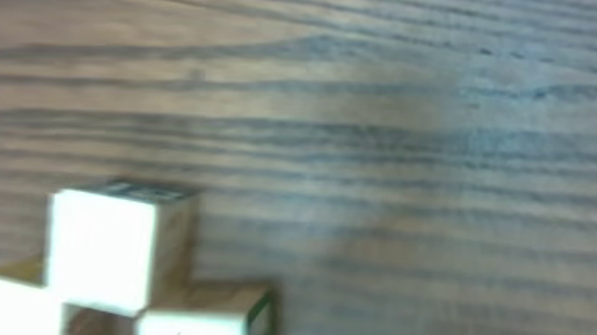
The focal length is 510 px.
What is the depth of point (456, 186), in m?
0.150
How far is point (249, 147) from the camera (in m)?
0.159
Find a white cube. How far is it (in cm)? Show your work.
Pixel: (120, 220)
Edge pixels: (49, 238), (191, 256)
Apparent size = sqrt((191 - 49)**2 + (256 - 238)**2) = 143 px
True size ~ 4.2 cm
Distance from the camera = focal length * true size / apparent size = 510 * 4.2 / 143 = 15.0 cm
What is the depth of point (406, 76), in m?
0.148
